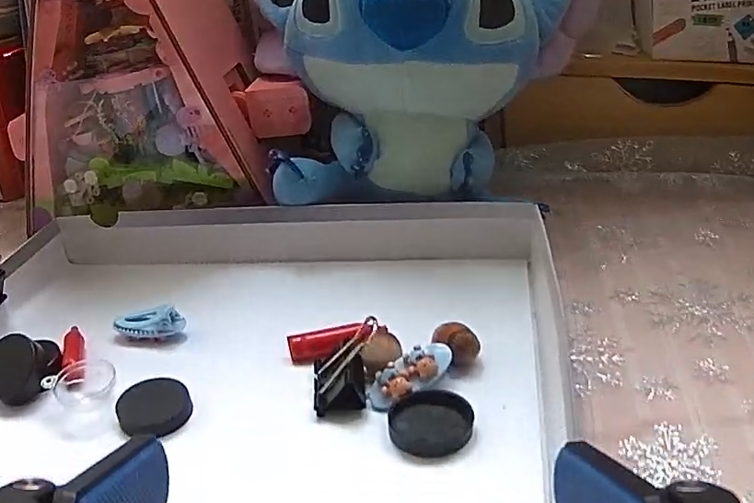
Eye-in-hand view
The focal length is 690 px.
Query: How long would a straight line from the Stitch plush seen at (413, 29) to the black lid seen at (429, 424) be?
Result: Approx. 0.202 meters.
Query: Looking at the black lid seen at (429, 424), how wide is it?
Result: Approx. 0.032 meters.
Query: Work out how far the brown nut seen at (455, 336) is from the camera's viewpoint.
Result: Approx. 0.289 meters.
